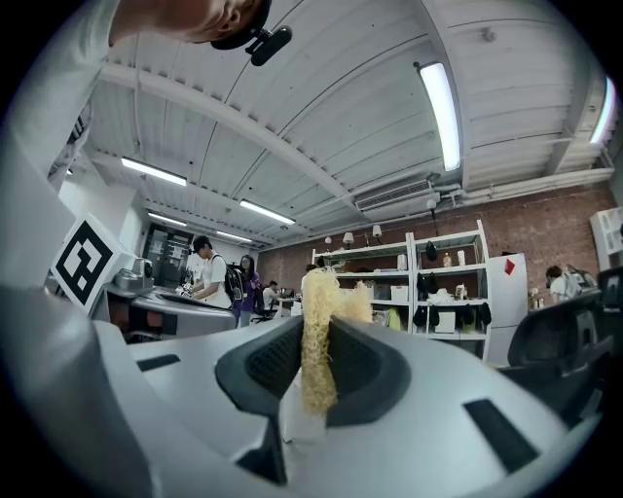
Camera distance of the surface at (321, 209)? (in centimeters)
Looks like 328.2 centimeters.
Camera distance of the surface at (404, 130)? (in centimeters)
Looks like 127.3 centimeters.
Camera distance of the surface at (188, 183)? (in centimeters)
Looks like 224.3 centimeters.
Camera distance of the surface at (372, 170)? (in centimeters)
Looks like 199.8 centimeters.
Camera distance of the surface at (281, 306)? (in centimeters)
Looks like 360.3 centimeters.
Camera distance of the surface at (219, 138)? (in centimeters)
Looks like 147.4 centimeters.
